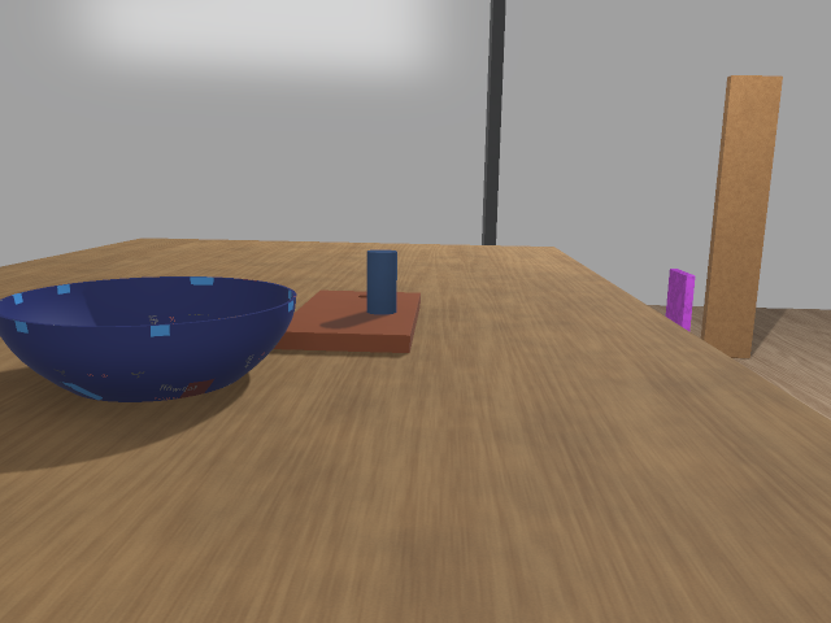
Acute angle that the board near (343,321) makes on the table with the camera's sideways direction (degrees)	87°
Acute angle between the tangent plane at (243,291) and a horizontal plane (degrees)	77°
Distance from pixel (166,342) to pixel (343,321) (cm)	21 cm
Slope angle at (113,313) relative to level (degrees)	58°
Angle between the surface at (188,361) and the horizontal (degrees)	59°
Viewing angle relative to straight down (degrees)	79°
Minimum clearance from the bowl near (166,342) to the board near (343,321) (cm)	2 cm
